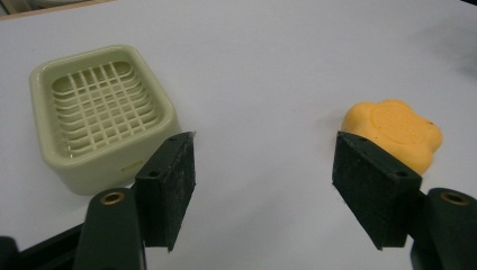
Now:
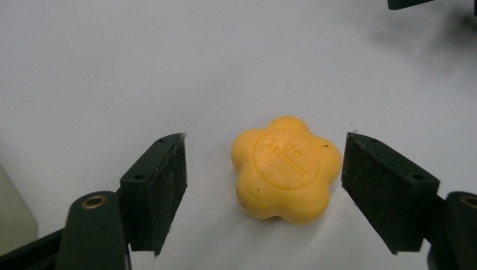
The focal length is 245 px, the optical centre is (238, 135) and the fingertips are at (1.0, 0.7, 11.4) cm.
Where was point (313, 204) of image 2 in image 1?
[420, 157]
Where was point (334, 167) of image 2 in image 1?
[438, 139]
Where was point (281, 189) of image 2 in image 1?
[396, 142]
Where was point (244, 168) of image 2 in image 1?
[362, 124]
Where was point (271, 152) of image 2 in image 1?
[385, 118]
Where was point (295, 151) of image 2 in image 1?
[404, 121]
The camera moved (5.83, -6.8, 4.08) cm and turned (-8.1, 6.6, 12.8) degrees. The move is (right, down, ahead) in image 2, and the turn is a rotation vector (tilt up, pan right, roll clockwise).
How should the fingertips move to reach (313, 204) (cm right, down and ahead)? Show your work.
Same point in image 1: (420, 157)
Lens distortion: small
With the camera's turn undone = (420, 157) rotated by (8.1, -6.6, -12.8) degrees = (378, 87)
Disparity in y = 87 - 204 = -117 px
Pixels from centre = 87 - 135 = -48 px
Depth = (focal length * move down - pixels from centre * move ahead) / disparity = (245 * (-6.8) - (-48) * 4.08) / (-117) = (-1666 - (-195.84)) / (-117) = -1470.16 / (-117) = 12.6 cm
Right of the camera = (x - centre x) * depth / focal length = (313 - 238) * 12.6 / 245 = 3.9 cm
Down from the camera = (y - centre y) * depth / focal length = (204 - 135) * 12.6 / 245 = 3.5 cm
From the fingertips = (right, down, depth) - fingertips = (3.9, 3.5, 12.6) - (1.0, 0.7, 11.4) = (2.9, 2.8, 1.2) cm
Would the fingertips close on that exact spot? no
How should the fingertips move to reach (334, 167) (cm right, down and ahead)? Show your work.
Same point in image 1: (438, 139)
Lens distortion: small
With the camera's turn undone = (438, 139) rotated by (8.1, -6.6, -12.8) degrees = (391, 67)
Disparity in y = 67 - 167 = -100 px
Pixels from centre = 67 - 135 = -68 px
Depth = (focal length * move down - pixels from centre * move ahead) / disparity = (245 * (-6.8) - (-68) * 4.08) / (-100) = (-1666 - (-277.44)) / (-100) = -1388.56 / (-100) = 13.9 cm
Right of the camera = (x - centre x) * depth / focal length = (334 - 238) * 13.9 / 245 = 5.4 cm
Down from the camera = (y - centre y) * depth / focal length = (167 - 135) * 13.9 / 245 = 1.8 cm
From the fingertips = (right, down, depth) - fingertips = (5.4, 1.8, 13.9) - (1.0, 0.7, 11.4) = (4.4, 1.1, 2.5) cm
Would the fingertips close on that exact spot? no
